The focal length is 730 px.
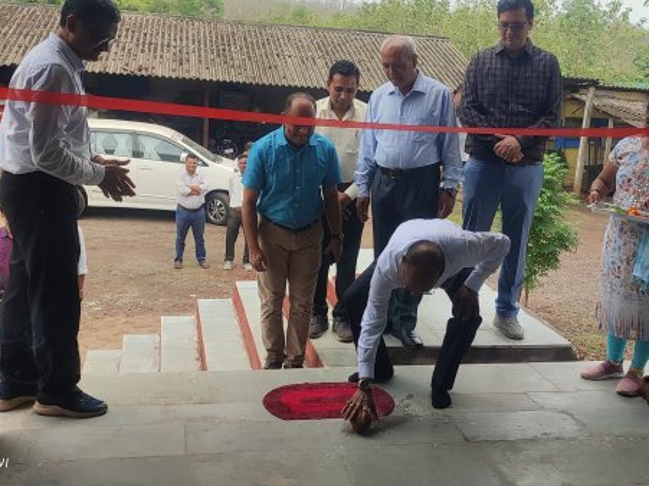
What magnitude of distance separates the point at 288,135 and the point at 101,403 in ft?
5.42

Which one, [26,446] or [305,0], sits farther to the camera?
[305,0]

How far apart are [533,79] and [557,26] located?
105ft

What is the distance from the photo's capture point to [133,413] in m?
3.25

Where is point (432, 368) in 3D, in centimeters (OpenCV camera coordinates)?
(60, 70, 401)

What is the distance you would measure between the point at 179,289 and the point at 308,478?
5892 mm

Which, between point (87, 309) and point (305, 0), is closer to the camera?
point (87, 309)

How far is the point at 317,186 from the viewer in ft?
13.2

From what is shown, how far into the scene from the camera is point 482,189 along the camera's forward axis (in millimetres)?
4407

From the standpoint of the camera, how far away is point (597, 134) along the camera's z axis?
3645 millimetres

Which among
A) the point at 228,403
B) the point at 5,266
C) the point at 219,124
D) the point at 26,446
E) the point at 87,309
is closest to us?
the point at 26,446

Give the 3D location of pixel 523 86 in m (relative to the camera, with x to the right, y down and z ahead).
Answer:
(1.18, -0.93, 4.29)

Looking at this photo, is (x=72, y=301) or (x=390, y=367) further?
(x=390, y=367)

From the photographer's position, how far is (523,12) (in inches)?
166

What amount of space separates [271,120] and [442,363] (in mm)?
1430

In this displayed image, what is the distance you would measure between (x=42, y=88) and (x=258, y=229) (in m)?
1.55

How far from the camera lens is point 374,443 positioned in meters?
3.04

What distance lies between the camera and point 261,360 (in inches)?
192

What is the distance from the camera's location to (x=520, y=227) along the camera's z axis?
4.42 meters

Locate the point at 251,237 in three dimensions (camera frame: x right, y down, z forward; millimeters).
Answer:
(-401, -28, 4016)

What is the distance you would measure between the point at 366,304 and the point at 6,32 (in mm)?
13781

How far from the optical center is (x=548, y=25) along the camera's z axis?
3297cm

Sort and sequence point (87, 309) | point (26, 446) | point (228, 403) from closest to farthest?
1. point (26, 446)
2. point (228, 403)
3. point (87, 309)
